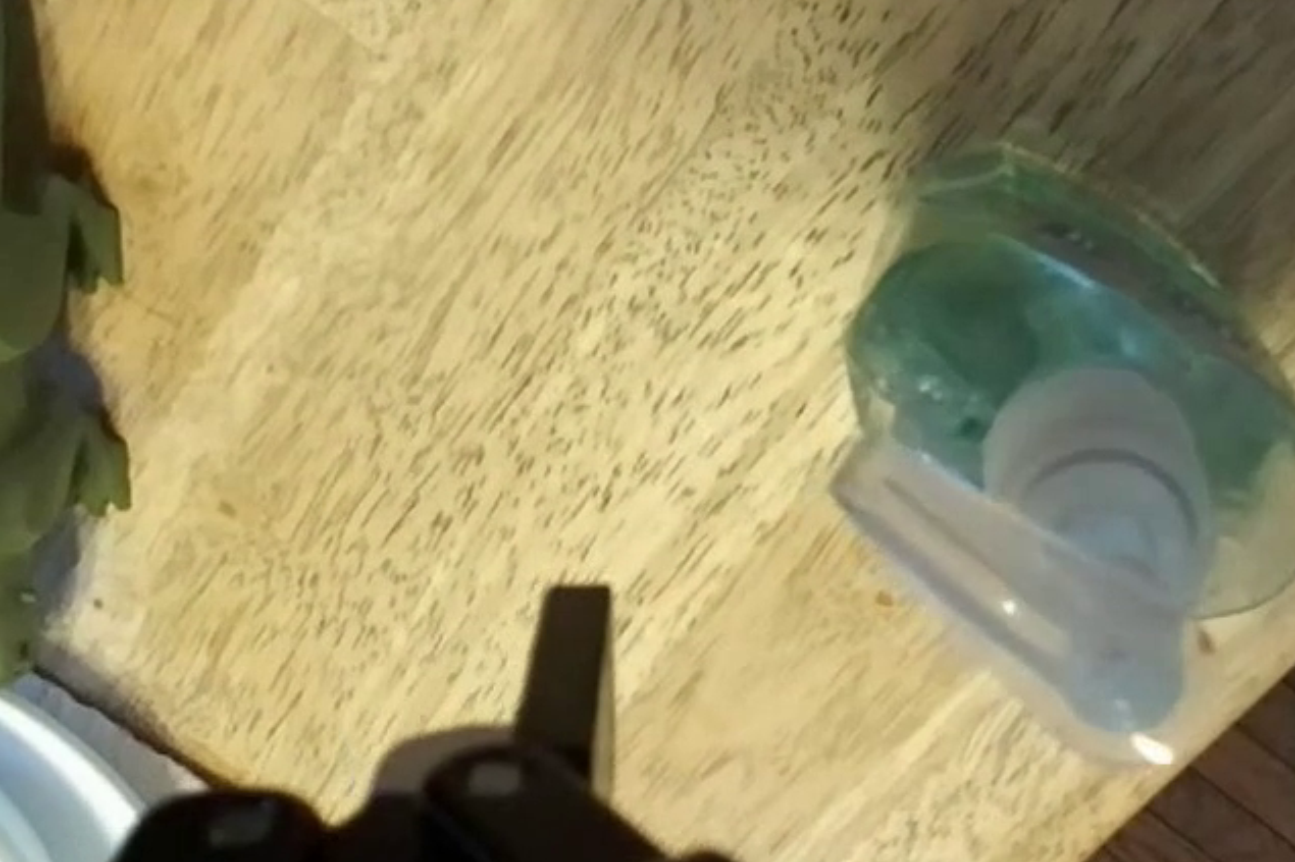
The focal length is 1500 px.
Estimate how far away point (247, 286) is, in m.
0.333
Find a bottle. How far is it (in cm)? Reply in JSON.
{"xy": [1083, 467], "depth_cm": 17.4}
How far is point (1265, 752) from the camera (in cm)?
129.3
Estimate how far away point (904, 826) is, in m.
0.350
